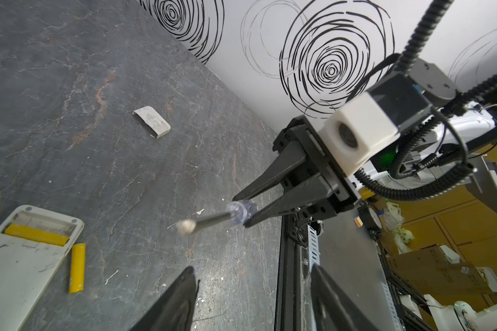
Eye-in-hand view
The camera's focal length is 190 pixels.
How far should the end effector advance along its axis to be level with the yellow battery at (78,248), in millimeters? 78 millimeters
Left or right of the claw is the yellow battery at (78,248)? Left
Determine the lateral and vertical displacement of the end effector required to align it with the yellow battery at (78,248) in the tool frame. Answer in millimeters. 181 millimeters to the left / 68 millimeters down
